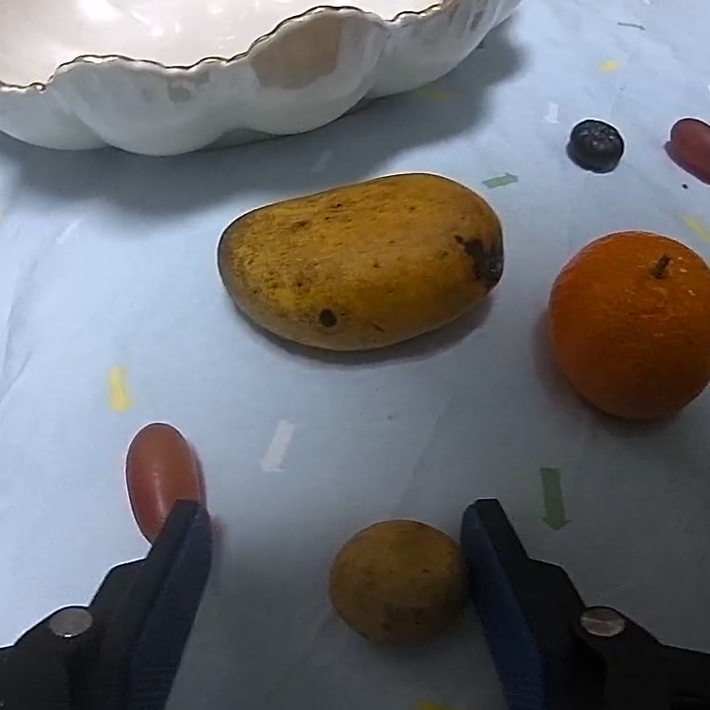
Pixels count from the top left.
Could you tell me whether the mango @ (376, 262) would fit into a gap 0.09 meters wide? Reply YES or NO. YES
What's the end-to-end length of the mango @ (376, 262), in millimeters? about 70 millimeters
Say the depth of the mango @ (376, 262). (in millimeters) about 131 millimeters
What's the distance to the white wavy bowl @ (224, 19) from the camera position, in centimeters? about 27.5 centimeters
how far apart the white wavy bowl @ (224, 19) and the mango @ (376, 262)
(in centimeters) about 23.1 centimeters
